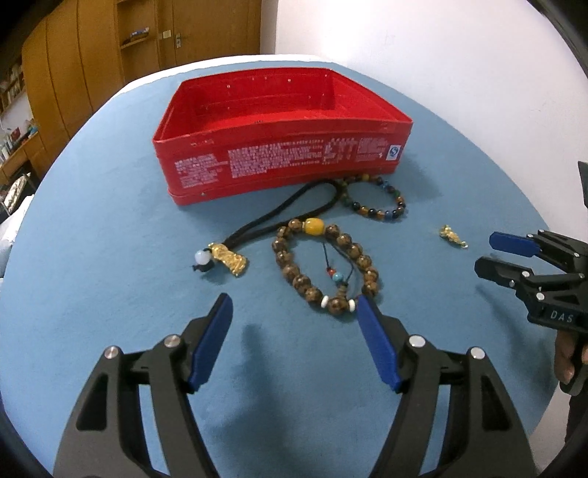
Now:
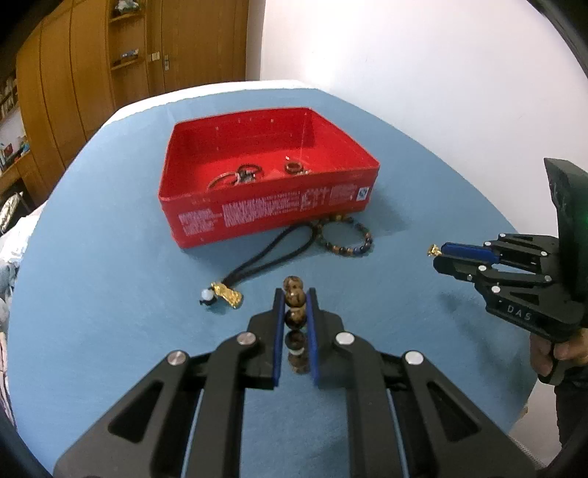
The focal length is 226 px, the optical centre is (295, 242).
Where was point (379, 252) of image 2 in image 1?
[412, 219]
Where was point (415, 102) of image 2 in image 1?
[438, 78]
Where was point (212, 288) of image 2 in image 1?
[209, 249]
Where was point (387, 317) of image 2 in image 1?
[425, 295]
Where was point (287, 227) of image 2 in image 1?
[306, 183]
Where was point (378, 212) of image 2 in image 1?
[408, 177]
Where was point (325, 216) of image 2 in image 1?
[350, 174]
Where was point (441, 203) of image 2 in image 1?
[471, 178]
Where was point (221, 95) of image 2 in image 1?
[234, 65]
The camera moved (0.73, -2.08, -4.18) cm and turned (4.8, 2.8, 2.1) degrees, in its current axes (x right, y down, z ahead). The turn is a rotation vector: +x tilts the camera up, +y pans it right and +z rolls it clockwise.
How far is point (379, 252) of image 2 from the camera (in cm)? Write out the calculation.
Match in image 1: (412, 219)
Lens distortion: too large to triangulate
Estimated depth: about 24.4 cm
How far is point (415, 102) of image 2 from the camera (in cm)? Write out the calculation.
Match in image 1: (438, 78)
Lens distortion: too large to triangulate
Estimated depth: about 53.6 cm
